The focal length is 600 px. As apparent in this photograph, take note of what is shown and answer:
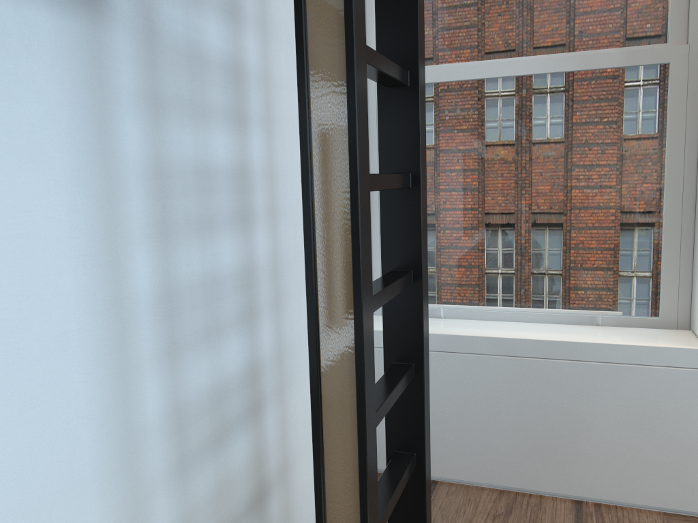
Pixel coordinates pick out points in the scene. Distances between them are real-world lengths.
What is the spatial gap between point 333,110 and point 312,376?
0.53 meters

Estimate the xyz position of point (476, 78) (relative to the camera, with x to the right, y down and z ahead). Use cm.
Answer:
(58, -82, 272)

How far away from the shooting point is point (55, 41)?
1.13 meters

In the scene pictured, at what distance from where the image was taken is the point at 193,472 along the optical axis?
62.1 inches

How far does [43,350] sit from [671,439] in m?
2.27

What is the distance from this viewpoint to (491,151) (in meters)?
2.75

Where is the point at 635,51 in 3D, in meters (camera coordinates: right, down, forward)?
(1.18, -0.87, 2.50)

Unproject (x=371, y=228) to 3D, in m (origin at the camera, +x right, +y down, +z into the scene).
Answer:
(0.11, -0.16, 2.99)

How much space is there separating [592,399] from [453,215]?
1.00 metres

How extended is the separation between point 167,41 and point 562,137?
1819 millimetres

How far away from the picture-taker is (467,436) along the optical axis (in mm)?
2633

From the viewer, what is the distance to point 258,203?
6.20ft

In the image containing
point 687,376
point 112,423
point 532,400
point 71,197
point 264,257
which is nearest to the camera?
point 71,197

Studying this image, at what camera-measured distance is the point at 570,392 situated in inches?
96.9

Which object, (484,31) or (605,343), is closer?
(605,343)

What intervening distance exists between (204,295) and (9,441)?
2.09ft

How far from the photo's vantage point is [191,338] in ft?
5.12

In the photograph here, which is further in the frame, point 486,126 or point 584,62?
point 486,126

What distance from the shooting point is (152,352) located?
1.41m

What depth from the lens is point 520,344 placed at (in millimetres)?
2502

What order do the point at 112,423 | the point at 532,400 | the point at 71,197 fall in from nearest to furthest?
the point at 71,197 < the point at 112,423 < the point at 532,400

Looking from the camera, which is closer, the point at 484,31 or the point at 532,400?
the point at 532,400

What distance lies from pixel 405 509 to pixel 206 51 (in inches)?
55.7
